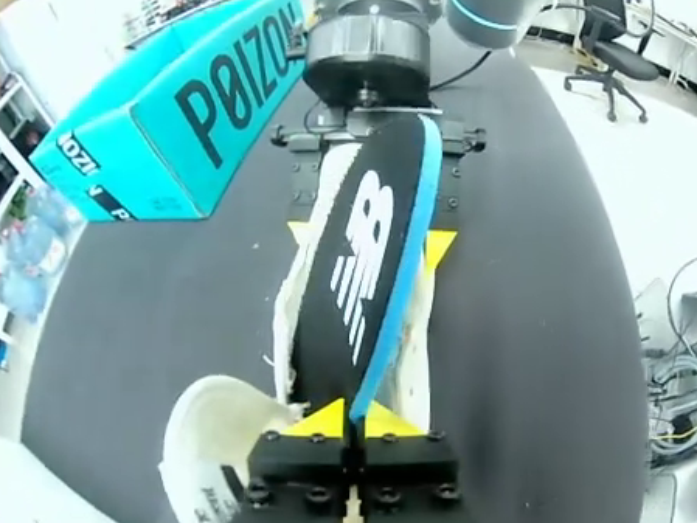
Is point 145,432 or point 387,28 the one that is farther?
point 145,432

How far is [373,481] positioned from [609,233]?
317 millimetres

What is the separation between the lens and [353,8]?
0.548 feet

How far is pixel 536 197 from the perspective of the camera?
0.279m

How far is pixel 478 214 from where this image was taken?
278mm

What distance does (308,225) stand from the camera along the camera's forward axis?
221 millimetres

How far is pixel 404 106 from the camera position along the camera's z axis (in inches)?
7.64

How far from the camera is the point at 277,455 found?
2.78 inches

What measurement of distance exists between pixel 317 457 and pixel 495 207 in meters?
0.274

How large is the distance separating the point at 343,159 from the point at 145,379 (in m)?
0.260

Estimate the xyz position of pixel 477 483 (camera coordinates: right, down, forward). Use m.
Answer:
(0.086, 0.145, 0.167)

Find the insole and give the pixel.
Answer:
[367, 253]

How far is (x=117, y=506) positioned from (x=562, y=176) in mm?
562

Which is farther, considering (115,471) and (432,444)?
(115,471)

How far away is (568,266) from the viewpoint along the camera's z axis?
237mm

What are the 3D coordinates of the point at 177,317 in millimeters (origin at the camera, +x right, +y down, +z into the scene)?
(-162, 51, 278)

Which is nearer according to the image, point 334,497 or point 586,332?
point 334,497

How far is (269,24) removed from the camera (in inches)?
14.48
